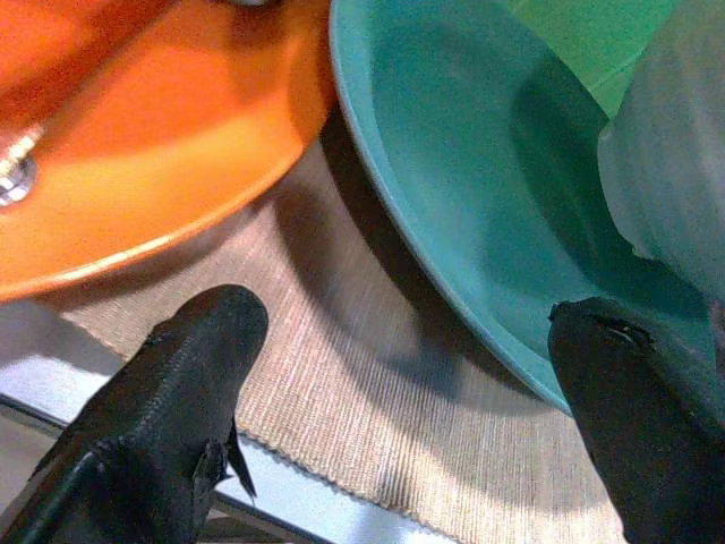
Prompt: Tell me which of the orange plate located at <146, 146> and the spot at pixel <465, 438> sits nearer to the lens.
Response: The orange plate located at <146, 146>.

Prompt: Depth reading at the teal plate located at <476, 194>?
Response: 20.1 cm.

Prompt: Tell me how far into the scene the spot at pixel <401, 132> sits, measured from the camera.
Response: 17.8 cm.

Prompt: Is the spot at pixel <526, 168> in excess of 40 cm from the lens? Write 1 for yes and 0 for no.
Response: 0

